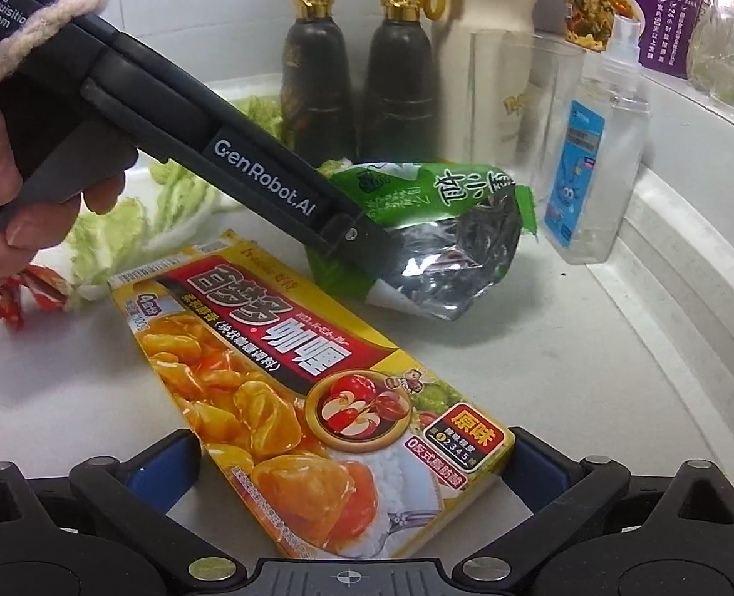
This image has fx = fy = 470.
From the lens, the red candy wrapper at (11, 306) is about 18.7 centimetres away.
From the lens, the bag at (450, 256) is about 16.8 centimetres away.
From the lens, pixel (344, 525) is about 9.5 centimetres away.
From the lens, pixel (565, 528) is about 6.3 centimetres away.
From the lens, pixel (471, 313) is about 21.0 centimetres away.
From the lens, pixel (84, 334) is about 19.2 centimetres away.
